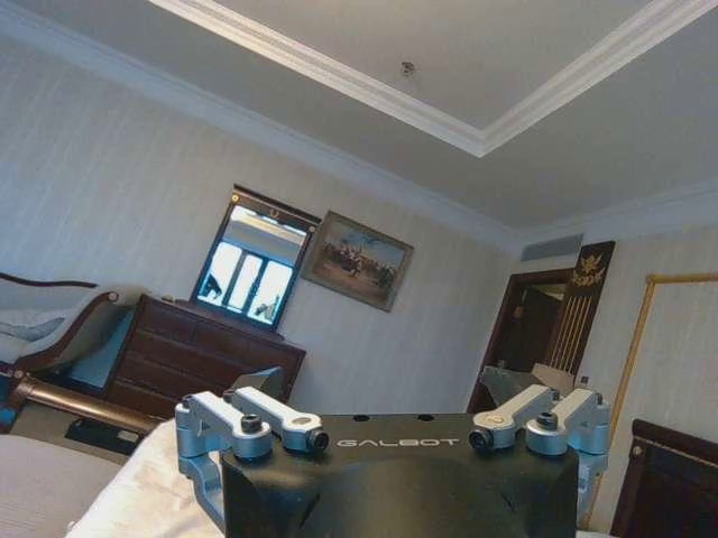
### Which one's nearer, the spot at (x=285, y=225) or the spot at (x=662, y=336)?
Of the spot at (x=285, y=225) and the spot at (x=662, y=336), the camera is closer to the spot at (x=662, y=336).

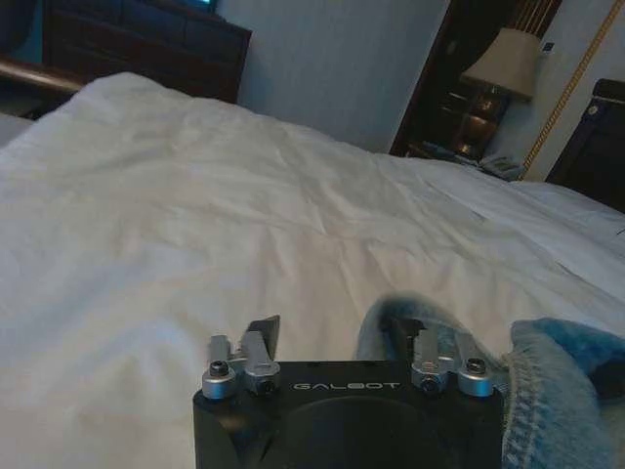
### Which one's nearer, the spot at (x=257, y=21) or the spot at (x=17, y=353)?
Of the spot at (x=257, y=21) and the spot at (x=17, y=353), the camera is closer to the spot at (x=17, y=353).

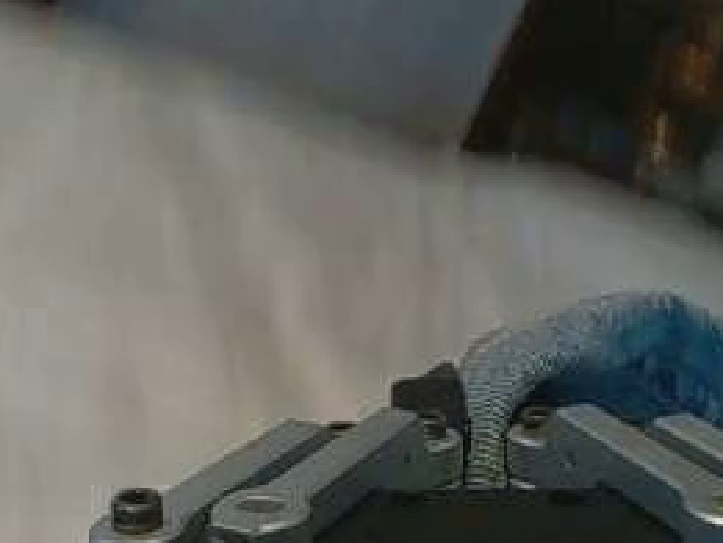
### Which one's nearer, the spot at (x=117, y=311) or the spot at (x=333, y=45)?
Of the spot at (x=117, y=311) and the spot at (x=333, y=45), the camera is closer to the spot at (x=117, y=311).

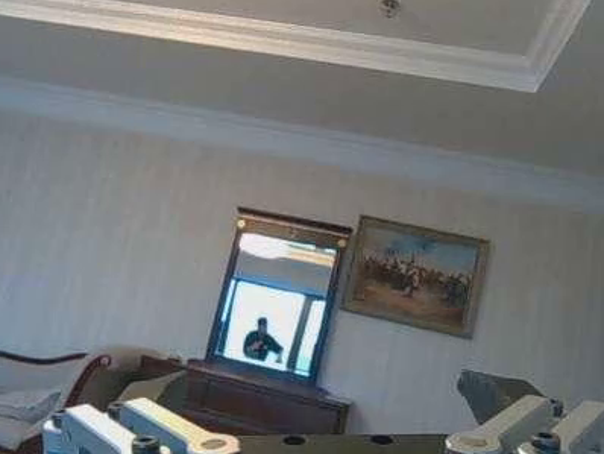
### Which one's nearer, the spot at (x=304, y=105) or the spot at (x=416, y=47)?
Of the spot at (x=304, y=105) and the spot at (x=416, y=47), the camera is closer to the spot at (x=416, y=47).

